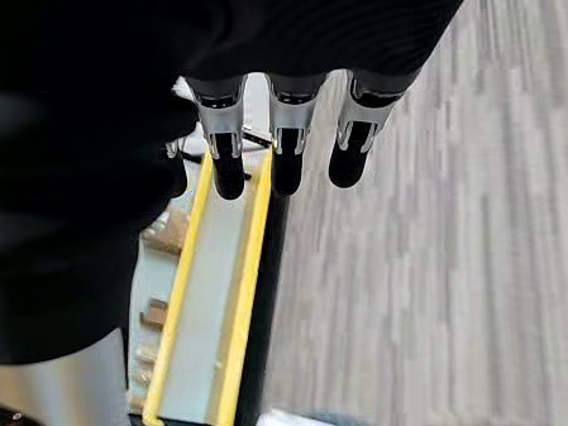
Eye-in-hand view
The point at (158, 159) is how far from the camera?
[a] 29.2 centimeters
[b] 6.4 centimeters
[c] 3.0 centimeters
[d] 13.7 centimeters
[b] 6.4 centimeters
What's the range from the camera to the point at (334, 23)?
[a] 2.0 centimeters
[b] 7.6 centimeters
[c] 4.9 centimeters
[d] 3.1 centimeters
[b] 7.6 centimeters
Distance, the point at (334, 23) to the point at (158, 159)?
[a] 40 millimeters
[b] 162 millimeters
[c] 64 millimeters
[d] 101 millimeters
[a] 40 millimeters
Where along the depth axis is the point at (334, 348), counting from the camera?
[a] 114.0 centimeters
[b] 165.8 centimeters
[a] 114.0 centimeters
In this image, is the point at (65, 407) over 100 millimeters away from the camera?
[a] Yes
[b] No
[b] No
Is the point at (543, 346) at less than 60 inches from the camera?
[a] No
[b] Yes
[b] Yes
